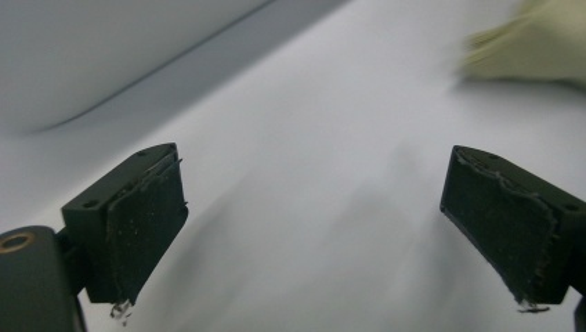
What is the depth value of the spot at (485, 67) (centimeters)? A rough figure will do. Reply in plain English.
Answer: The spot at (485, 67) is at a depth of 14 centimeters.
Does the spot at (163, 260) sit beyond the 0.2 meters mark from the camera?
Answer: Nope
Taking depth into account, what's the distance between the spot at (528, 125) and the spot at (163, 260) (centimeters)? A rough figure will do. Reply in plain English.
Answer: A string stretched from the spot at (528, 125) to the spot at (163, 260) would measure 16 centimeters.
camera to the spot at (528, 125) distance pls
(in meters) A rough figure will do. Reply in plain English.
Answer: The spot at (528, 125) appears at a camera distance of 0.13 meters.
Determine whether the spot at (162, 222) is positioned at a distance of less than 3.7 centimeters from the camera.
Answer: Nope
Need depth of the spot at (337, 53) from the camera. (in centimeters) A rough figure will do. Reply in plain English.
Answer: The camera sees the spot at (337, 53) at a depth of 15 centimeters.
